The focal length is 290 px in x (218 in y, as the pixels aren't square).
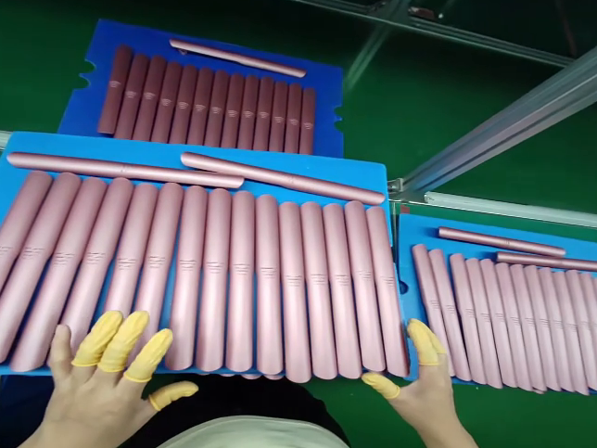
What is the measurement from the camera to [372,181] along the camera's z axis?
43.0 centimetres

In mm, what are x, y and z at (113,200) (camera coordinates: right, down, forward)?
(-216, -37, 327)

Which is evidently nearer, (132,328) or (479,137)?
(132,328)

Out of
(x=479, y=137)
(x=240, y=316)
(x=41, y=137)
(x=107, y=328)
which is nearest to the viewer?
(x=107, y=328)

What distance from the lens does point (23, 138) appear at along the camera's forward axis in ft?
1.102

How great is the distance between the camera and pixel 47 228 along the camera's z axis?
0.284m

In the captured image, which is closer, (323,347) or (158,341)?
(158,341)

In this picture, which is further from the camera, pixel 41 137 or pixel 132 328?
pixel 41 137

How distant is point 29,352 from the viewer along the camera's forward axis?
0.212 meters

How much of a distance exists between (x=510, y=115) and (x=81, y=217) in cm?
51.6

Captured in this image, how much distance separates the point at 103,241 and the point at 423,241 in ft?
1.632

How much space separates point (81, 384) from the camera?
17.7cm

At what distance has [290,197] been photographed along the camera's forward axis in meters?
0.393

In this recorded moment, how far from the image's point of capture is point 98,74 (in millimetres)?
525

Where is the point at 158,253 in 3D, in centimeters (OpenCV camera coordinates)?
(-15.4, 4.3, 30.4)

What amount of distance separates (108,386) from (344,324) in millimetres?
235

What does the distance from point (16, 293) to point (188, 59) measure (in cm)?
60.8

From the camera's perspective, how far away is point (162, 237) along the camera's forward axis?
0.316m

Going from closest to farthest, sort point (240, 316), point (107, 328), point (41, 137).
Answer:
point (107, 328), point (240, 316), point (41, 137)

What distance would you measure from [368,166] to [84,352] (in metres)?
0.430

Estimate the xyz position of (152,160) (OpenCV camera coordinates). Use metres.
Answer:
(-0.176, -0.100, 0.352)

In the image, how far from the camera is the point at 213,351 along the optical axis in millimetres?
260

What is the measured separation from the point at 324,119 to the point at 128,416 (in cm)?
66.4
